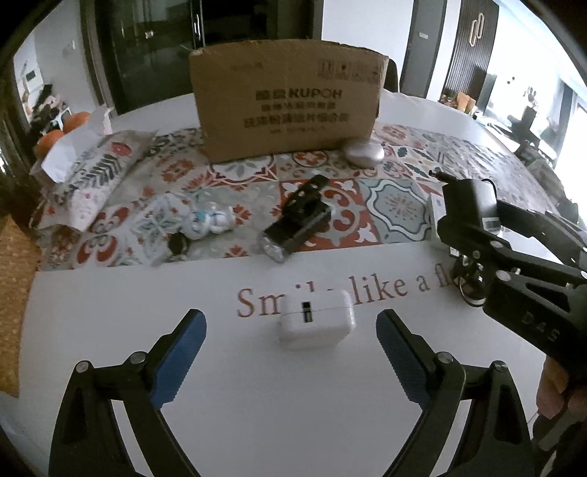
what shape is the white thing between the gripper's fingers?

a square block with rounded corners

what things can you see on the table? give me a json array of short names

["cardboard box", "patterned cloth", "white block", "black gadget", "small white and blue figure", "silver rounded object", "crumpled packet"]

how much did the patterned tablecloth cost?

there's no way to tell its price from the photo.

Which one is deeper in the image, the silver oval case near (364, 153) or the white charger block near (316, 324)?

I think the silver oval case.

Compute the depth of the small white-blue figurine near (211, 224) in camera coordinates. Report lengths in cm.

Looks like 19.7 cm.

